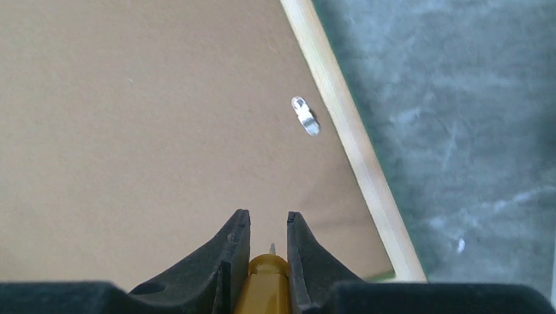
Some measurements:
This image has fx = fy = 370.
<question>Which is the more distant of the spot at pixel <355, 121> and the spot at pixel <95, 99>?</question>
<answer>The spot at pixel <95, 99>.</answer>
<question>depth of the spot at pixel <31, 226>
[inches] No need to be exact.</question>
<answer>12 inches.</answer>
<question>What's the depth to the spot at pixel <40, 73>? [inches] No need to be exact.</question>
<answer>10 inches.</answer>
